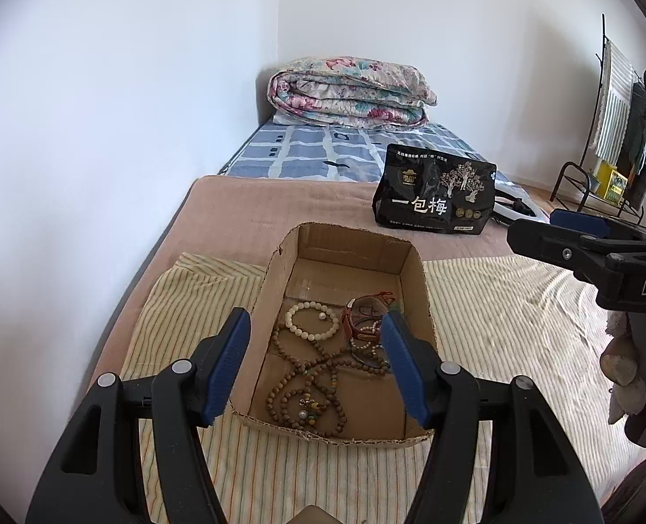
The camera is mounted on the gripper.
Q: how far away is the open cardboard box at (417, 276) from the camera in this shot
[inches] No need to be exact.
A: 13
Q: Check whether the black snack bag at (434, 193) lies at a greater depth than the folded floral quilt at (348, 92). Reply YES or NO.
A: NO
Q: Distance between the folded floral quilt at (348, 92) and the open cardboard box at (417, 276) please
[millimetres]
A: 969
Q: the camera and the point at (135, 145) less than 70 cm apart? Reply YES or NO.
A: YES
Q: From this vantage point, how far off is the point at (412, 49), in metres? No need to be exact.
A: 1.14
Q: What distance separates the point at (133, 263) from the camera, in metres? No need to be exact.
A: 0.35
